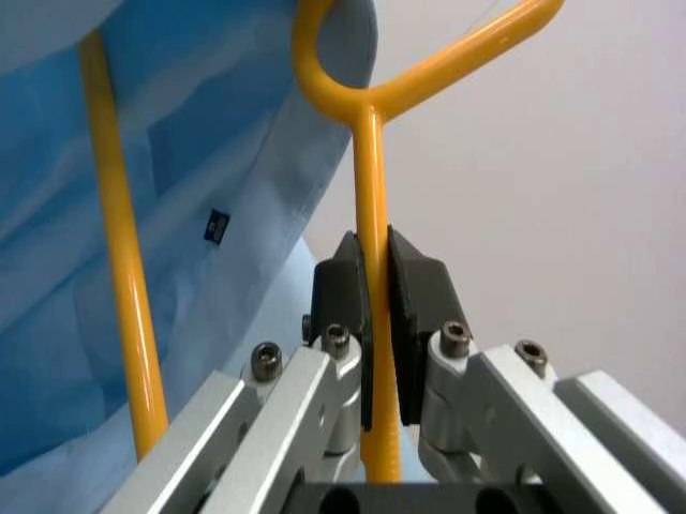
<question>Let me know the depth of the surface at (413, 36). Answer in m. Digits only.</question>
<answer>0.589</answer>
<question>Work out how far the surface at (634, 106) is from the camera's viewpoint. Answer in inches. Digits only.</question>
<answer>20.5</answer>
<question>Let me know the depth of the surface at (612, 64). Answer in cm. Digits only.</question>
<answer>52.8</answer>
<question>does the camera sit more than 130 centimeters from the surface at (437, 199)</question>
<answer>No.</answer>
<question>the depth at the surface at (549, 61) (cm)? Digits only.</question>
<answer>54.5</answer>
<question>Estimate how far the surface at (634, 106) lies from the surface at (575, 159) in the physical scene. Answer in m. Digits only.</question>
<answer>0.096</answer>
